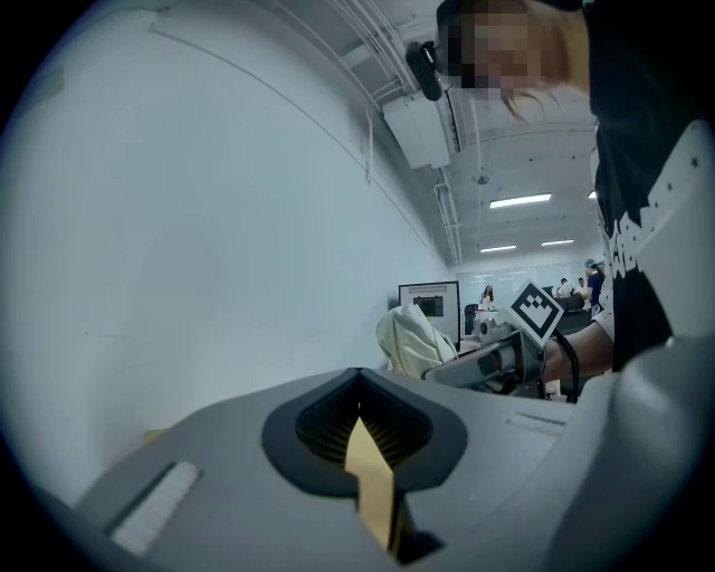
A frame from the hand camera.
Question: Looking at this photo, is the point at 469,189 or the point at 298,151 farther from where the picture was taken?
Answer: the point at 469,189

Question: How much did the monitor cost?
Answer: The photo can't show what the monitor cost.

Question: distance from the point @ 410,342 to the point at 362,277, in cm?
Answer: 81.7 centimeters

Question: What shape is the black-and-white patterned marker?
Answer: Square, tilted like a diamond

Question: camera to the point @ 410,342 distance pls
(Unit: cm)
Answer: 22.0 centimeters

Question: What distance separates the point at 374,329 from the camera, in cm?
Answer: 108.8 centimeters

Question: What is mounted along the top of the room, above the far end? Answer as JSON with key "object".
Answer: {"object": "ceiling lights"}

